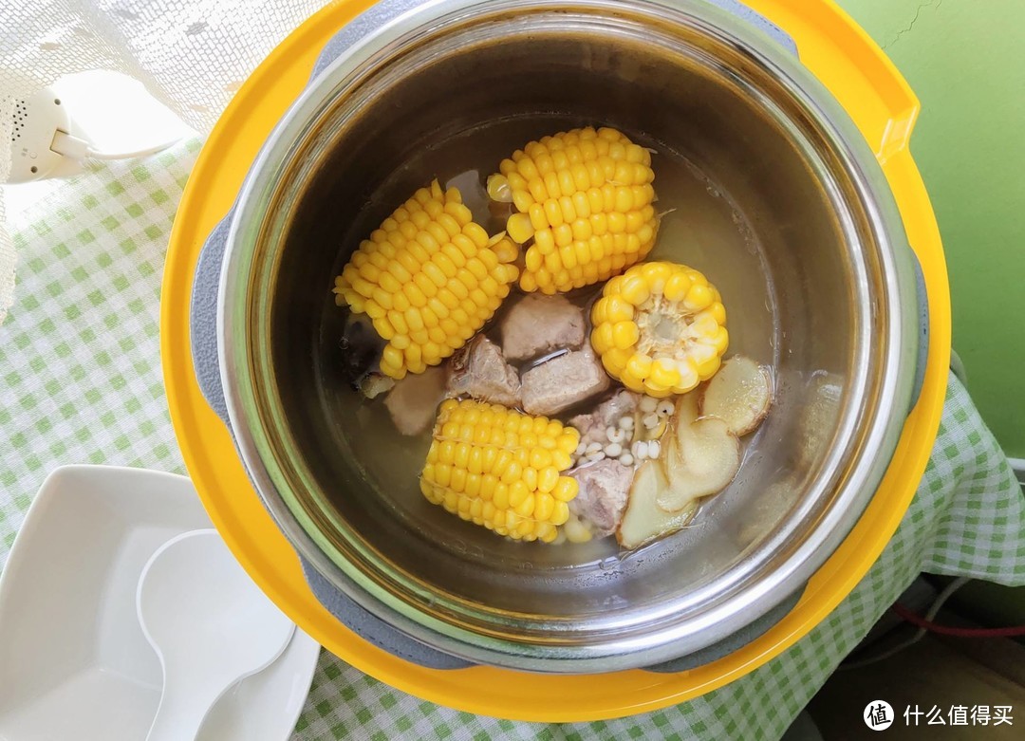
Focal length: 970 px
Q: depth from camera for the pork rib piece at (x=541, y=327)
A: about 367 mm
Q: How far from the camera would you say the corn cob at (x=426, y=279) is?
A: about 335 mm
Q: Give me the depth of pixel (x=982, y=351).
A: about 439 mm
